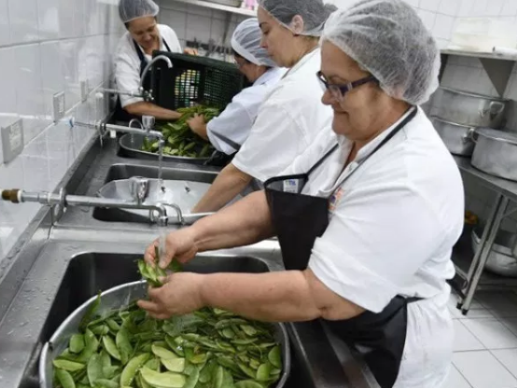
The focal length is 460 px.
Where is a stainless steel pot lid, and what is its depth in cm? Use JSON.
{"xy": [474, 94], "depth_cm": 308.8}
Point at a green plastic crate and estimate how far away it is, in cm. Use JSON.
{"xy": [195, 81], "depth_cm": 240.1}
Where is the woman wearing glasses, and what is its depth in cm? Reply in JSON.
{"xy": [248, 97], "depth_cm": 194.8}
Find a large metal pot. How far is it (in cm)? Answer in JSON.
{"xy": [471, 108], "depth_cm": 303.5}
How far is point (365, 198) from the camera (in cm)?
108.1
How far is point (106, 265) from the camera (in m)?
1.392
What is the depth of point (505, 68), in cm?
316.9
